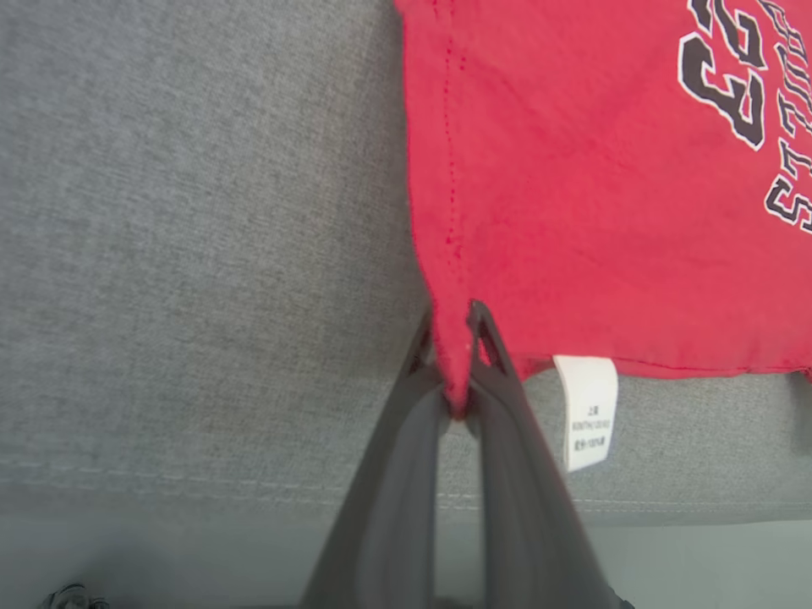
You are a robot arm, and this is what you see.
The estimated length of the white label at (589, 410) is 3.2 centimetres.
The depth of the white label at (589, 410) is 12.1 centimetres.
